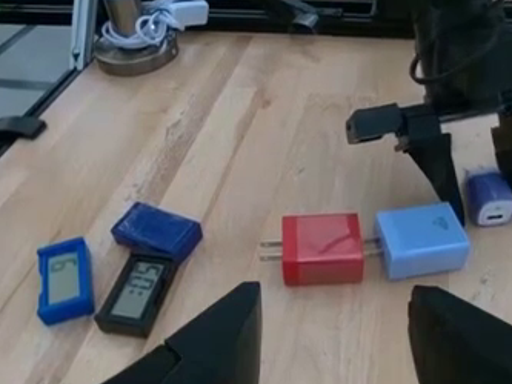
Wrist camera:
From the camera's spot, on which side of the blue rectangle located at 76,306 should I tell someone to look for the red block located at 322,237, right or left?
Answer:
Right
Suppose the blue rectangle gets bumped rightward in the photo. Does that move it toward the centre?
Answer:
Yes
